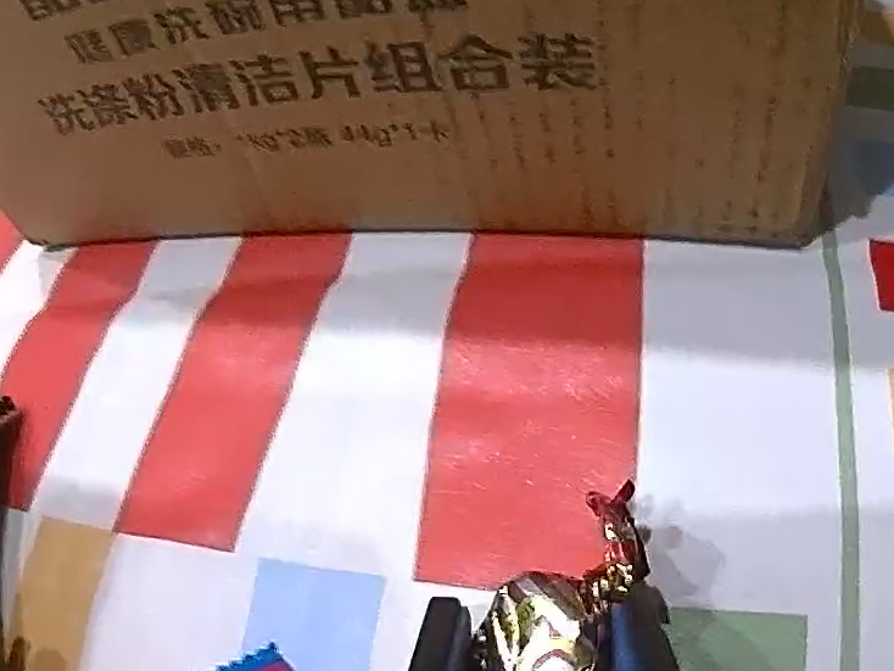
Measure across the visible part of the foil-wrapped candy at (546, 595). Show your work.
Physical size ≈ 1.7 cm
Edge pixels: (509, 579), (608, 623)
Size in the image = √((608 - 509)² + (623 - 579)²) = 108 px
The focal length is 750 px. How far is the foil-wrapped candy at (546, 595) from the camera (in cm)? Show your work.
Depth = focal length · physical size / size in the image = 750 · 1.7 / 108 = 11.8 cm
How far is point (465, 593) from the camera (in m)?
0.137
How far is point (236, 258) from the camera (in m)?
0.185
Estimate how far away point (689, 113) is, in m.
0.132
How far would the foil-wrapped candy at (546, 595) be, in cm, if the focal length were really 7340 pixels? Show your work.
Depth = focal length · physical size / size in the image = 7340 · 1.7 / 108 = 115.5 cm
